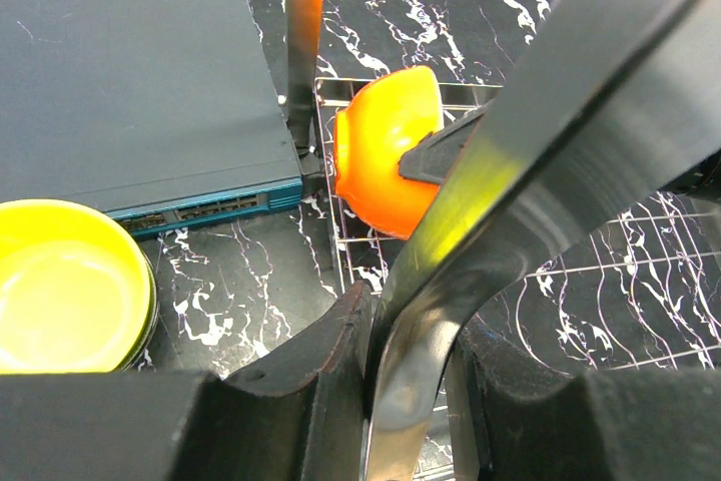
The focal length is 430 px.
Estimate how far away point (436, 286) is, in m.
0.079
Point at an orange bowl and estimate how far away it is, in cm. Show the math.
Location: (391, 117)
Opposite edges: (389, 75), (389, 233)
Size in the image = 233 - 75 = 158 px
Real size ≈ 9.3 cm
Depth = focal length × real size / size in the image = 430 × 9.3 / 158 = 25.3 cm
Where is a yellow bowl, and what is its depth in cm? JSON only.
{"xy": [72, 265], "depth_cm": 26.1}
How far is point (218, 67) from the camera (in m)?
0.335
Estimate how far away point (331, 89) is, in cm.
40.3
